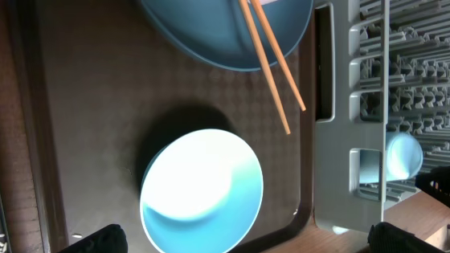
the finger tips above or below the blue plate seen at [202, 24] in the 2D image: below
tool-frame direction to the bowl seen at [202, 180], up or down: down
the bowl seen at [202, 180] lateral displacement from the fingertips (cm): 4.5 to the left
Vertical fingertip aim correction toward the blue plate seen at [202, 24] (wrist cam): up
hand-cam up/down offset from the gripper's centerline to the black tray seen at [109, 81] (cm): 2.4 up
